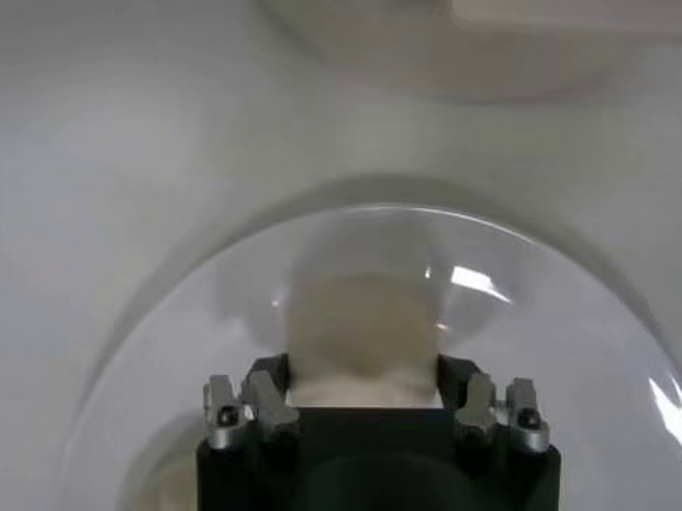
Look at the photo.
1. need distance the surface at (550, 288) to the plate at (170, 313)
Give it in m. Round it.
0.19 m
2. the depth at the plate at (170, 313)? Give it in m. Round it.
0.23 m
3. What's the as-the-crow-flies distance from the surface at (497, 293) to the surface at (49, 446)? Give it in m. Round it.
0.24 m
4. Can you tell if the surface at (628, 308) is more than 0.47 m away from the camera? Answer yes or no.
No
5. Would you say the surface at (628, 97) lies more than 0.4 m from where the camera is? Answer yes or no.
No
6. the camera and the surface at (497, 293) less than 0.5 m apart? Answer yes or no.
Yes
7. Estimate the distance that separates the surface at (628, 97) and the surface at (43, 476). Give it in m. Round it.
0.38 m
